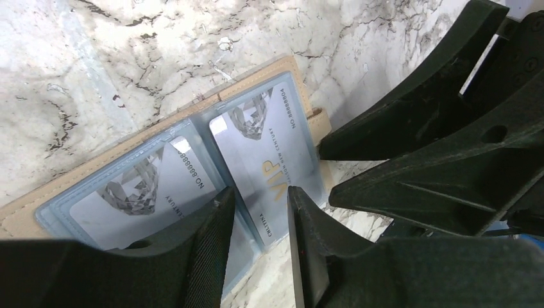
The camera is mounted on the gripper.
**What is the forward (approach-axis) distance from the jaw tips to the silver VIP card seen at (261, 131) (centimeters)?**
3.0 cm

